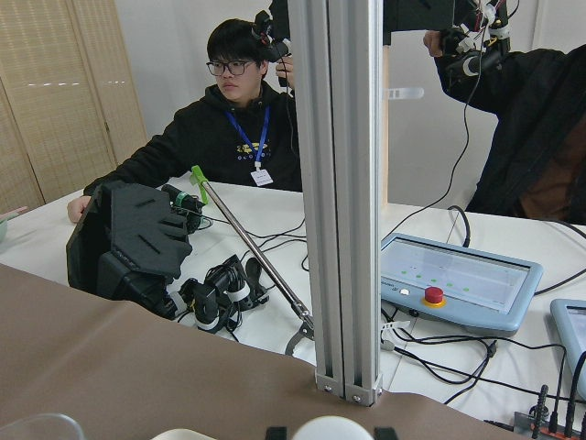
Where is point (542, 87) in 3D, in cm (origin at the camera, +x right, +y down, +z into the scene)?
(70.1, -37.0, 119.2)

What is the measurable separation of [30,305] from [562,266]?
0.930 m

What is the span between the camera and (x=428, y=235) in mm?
947

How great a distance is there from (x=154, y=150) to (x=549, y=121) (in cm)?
120.4

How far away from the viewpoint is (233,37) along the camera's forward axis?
1228mm

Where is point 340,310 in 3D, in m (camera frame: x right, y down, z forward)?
(0.044, 0.087, 0.402)

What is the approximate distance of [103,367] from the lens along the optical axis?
0.525 metres

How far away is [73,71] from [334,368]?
6.723 feet

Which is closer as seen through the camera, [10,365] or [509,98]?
[10,365]

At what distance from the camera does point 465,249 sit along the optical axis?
0.820 metres

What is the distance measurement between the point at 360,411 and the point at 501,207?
3.437ft

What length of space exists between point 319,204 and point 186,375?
28.2cm

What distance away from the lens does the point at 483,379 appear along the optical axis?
56.9 cm

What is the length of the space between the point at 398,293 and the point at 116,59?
2.100 metres

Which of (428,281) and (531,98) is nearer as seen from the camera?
(428,281)

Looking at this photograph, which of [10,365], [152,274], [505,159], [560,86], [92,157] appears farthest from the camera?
[92,157]

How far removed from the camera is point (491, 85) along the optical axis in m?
1.277

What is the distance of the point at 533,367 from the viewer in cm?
59.3

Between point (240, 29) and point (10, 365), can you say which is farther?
point (240, 29)

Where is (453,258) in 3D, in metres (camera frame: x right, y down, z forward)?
(0.302, 0.075, 0.803)

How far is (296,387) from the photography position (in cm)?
46.6

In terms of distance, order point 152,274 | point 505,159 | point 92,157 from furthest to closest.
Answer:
point 92,157, point 505,159, point 152,274

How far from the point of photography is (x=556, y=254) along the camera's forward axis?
832 millimetres
